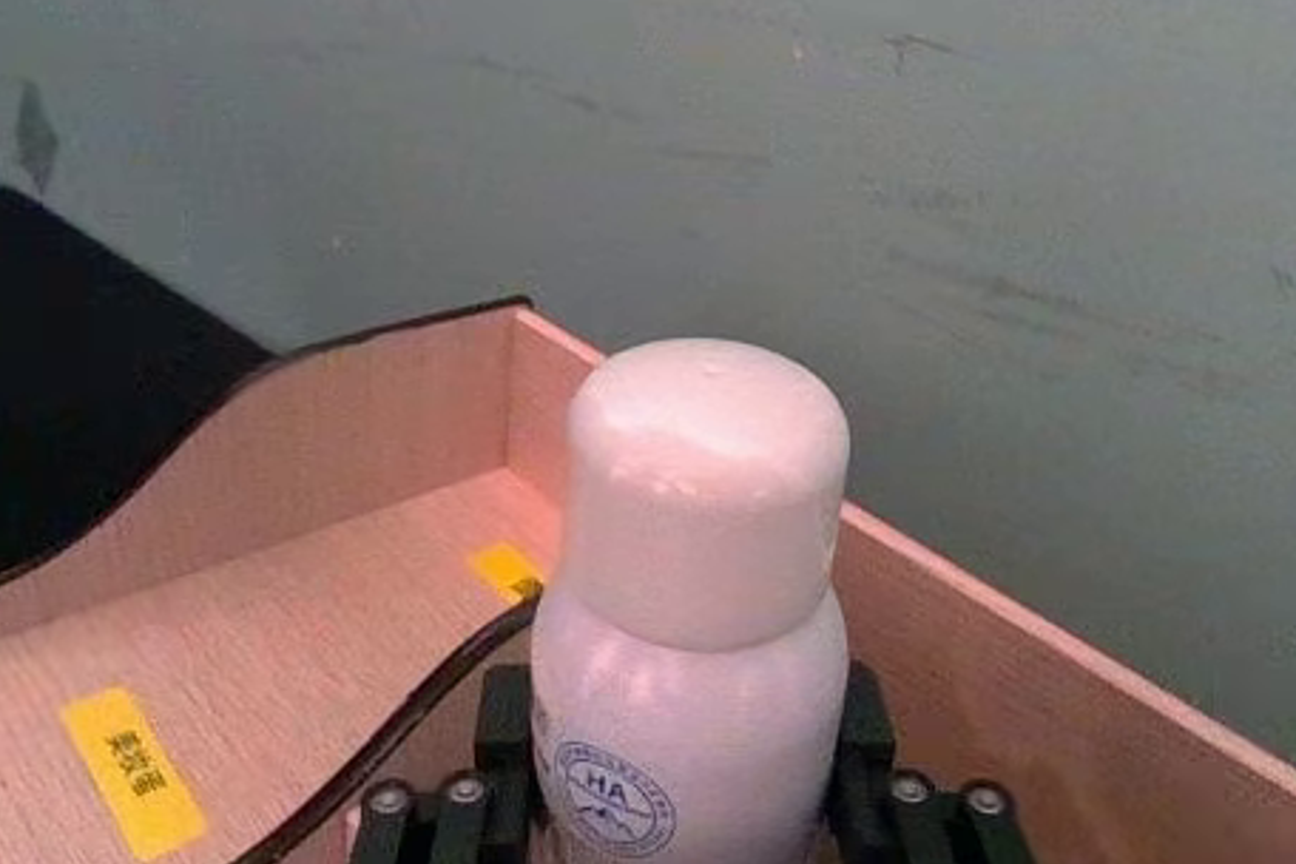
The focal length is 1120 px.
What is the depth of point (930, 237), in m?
0.32
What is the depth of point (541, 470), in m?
0.34
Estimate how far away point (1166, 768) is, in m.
0.20
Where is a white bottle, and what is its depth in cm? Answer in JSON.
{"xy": [686, 629], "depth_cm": 12.5}
